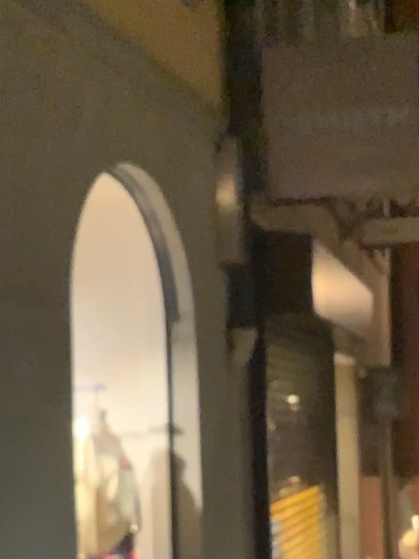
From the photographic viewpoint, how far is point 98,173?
4.45 metres

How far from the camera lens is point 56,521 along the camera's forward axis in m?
3.60

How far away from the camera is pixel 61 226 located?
3.93m

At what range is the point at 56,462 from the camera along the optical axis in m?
3.60

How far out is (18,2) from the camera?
12.4 feet

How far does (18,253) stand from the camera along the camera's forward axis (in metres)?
3.58
